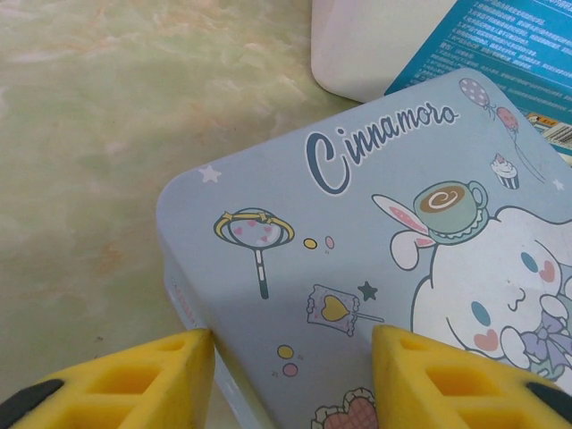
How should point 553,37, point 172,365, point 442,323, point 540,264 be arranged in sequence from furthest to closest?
point 553,37 > point 540,264 > point 442,323 > point 172,365

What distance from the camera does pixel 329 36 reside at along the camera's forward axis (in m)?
0.214

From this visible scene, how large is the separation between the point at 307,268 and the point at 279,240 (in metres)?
0.011

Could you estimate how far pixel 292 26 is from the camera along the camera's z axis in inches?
10.52

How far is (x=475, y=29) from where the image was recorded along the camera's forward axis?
186 mm

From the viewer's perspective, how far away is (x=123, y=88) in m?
0.195

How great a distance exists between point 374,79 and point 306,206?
156 millimetres

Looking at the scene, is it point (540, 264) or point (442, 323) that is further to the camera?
point (540, 264)

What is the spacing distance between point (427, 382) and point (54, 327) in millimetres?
137

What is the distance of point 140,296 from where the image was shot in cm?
15.0

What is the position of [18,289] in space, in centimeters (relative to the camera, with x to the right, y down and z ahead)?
(-10.6, 3.0, 13.8)

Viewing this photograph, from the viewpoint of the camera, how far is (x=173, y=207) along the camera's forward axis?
0.304ft

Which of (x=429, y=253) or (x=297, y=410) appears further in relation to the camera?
(x=429, y=253)

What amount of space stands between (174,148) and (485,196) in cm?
14.9

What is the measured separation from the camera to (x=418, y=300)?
4.03 inches

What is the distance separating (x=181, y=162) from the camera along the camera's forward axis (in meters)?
0.185

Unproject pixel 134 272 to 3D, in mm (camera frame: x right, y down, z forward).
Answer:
(-67, 25, 154)
